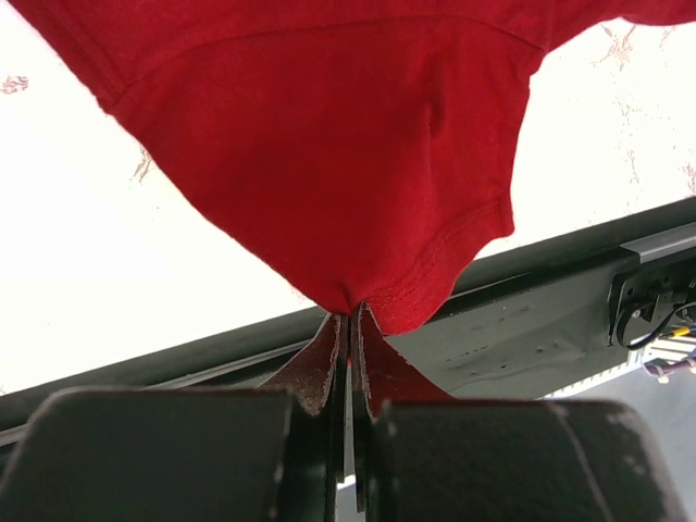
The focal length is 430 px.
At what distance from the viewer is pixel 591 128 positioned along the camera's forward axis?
277mm

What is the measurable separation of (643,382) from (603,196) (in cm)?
23.2

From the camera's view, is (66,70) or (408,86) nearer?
(66,70)

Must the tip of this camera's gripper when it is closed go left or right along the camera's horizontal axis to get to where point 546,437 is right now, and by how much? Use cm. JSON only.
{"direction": "right", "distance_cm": 1.6}

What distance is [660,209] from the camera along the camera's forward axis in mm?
341

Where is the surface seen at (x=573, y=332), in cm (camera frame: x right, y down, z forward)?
(18.1, 5.7, 34.9)

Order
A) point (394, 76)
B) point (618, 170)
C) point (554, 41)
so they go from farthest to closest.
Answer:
1. point (618, 170)
2. point (554, 41)
3. point (394, 76)

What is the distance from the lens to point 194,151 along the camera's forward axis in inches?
7.74

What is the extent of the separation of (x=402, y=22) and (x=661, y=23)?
7.11 inches

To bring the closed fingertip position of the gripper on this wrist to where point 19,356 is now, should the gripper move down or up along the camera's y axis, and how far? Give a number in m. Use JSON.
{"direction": "down", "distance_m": 0.028}

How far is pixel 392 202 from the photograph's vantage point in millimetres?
219

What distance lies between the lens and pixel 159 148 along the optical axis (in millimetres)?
192

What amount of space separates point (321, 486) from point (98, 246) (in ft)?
0.62

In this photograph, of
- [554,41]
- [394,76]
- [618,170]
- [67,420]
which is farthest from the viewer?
[618,170]

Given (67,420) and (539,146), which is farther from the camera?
(539,146)

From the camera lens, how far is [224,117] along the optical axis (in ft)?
0.64

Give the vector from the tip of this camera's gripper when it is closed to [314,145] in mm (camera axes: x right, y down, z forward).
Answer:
(-18, -77, 60)

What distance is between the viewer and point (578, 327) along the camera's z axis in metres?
0.35

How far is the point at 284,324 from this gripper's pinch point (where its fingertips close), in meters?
0.12

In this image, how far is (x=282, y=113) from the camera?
0.20 m

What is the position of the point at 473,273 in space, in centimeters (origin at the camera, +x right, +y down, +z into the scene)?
(8.2, 0.7, 29.4)

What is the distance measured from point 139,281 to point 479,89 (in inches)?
8.21

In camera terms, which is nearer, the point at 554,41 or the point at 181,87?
the point at 181,87

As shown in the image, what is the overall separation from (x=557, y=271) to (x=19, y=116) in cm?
33.7

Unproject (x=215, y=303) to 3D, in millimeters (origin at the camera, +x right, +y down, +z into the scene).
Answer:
(-76, 23, 235)

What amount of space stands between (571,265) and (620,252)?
0.05 meters

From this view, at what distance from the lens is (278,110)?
0.20 metres
